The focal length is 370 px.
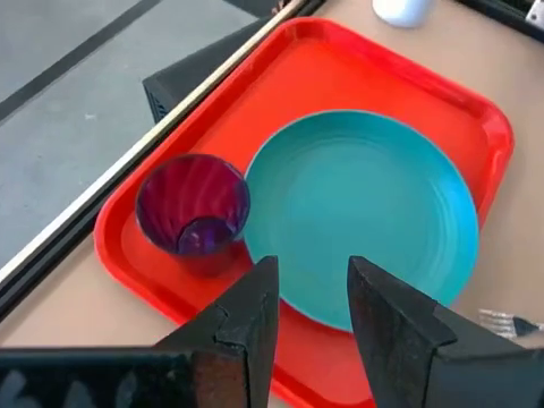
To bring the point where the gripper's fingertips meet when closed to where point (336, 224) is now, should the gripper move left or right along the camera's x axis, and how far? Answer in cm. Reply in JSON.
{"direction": "right", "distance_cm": 5.9}

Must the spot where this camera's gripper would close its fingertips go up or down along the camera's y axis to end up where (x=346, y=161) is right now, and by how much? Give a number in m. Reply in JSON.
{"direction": "up", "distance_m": 0.071}

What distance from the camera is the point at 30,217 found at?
136.3 cm

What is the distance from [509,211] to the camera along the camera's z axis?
444mm

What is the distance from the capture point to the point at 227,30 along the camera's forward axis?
1.855 m

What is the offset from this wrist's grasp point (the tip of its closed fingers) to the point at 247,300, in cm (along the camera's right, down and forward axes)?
(-1.8, 0.0, -3.4)

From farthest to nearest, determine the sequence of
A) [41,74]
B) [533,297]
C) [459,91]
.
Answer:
[41,74] → [459,91] → [533,297]

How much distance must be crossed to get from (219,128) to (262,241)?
17.1cm

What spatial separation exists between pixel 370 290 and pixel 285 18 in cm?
56.7

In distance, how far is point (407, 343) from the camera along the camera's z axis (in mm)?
66

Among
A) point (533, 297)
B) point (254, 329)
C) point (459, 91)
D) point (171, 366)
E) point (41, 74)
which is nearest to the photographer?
point (171, 366)

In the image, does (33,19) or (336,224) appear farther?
(33,19)

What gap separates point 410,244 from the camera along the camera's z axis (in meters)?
0.401

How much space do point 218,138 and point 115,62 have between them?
154.7cm

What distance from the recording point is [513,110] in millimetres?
515

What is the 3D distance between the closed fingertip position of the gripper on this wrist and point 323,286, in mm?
274

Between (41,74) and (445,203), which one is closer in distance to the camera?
(445,203)

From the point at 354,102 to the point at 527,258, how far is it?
288mm

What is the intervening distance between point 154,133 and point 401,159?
30.3 centimetres

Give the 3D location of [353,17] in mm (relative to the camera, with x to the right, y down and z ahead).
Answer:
(129, -296, 579)

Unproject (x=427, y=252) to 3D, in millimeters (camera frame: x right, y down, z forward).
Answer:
(171, 53, 398)

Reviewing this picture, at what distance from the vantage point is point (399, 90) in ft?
1.680

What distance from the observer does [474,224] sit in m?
0.384

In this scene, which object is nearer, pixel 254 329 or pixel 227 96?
pixel 254 329

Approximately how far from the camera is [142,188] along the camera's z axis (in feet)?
1.018

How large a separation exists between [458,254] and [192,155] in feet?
0.955

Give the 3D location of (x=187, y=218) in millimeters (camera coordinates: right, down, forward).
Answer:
(-88, 15, 387)
